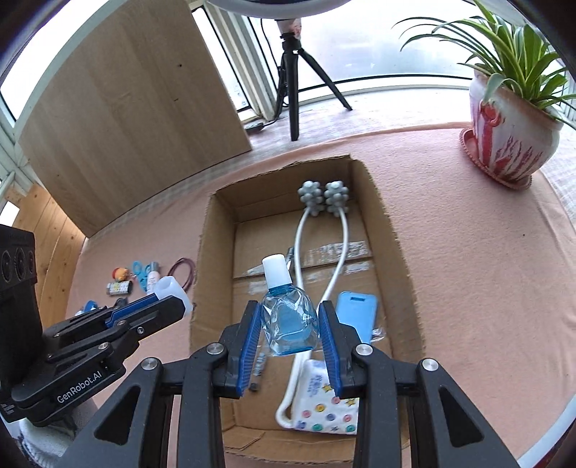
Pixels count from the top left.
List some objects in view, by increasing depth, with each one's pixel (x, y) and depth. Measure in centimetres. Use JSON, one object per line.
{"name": "blue rectangular case", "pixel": [357, 310], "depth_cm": 18.6}
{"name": "white massager with gray balls", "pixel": [334, 198], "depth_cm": 21.4}
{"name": "blue scissors", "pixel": [141, 273], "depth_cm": 27.3}
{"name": "cardboard box", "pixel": [247, 221], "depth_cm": 27.9}
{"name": "black tripod", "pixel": [288, 85], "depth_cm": 29.1}

